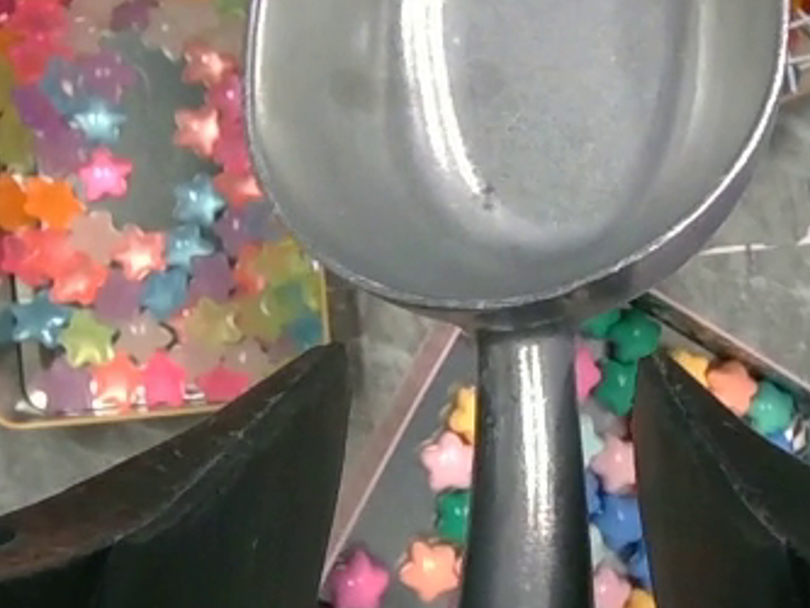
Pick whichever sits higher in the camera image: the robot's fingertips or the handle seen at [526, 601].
the robot's fingertips
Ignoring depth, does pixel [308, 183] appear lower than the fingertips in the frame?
no
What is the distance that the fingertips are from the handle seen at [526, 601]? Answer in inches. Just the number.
1.7
